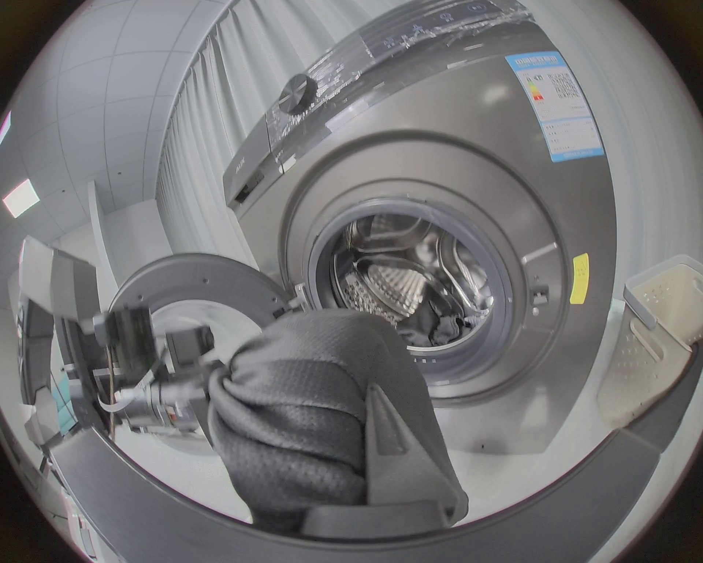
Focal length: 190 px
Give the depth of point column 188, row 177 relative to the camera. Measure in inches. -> Around 57.3in.
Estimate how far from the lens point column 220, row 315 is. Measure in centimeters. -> Around 29.2cm.
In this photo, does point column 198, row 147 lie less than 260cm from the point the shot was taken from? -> Yes.
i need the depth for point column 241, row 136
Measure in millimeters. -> Around 884mm.
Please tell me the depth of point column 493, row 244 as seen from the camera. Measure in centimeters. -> Around 16.9cm.
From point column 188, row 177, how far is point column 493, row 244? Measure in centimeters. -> Around 250.8cm.
